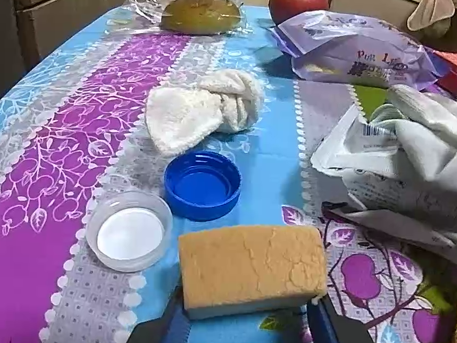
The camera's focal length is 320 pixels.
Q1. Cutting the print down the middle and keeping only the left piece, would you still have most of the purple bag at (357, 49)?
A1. no

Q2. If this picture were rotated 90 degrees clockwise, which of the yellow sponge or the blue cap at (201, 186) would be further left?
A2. the yellow sponge

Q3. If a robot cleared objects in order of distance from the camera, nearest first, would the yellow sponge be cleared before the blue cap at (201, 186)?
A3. yes

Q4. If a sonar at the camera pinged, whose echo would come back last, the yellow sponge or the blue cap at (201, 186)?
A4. the blue cap

